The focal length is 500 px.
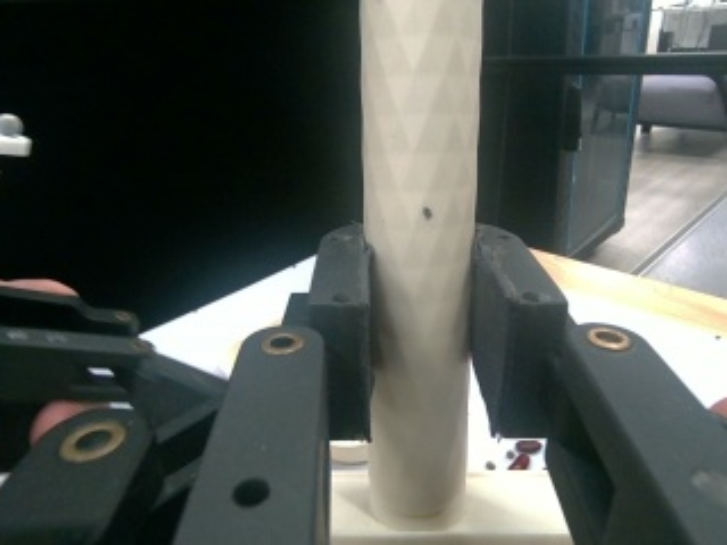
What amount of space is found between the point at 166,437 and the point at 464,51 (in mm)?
75

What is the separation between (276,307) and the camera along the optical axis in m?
0.490

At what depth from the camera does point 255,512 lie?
0.045 m

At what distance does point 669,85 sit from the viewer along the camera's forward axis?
253.2 cm

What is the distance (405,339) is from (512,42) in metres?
1.411

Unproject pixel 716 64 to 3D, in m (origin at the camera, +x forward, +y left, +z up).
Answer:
(0.773, -0.572, 0.337)

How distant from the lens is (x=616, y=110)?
1.739m

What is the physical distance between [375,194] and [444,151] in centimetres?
1.4

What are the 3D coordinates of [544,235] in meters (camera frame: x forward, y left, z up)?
(1.532, -0.568, 0.118)

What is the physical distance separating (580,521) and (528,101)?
143.1 cm

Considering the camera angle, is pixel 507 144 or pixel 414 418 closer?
pixel 414 418

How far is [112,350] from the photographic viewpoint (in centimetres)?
15.1

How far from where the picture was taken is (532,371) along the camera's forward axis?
0.077m

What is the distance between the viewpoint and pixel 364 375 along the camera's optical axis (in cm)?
7.7

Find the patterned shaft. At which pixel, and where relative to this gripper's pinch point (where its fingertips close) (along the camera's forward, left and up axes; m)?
(419, 169), offset (-0.027, 0.003, 0.024)

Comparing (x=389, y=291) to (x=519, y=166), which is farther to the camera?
(x=519, y=166)

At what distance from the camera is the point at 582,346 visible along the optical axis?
7.0 cm

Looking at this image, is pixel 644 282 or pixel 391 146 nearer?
pixel 391 146
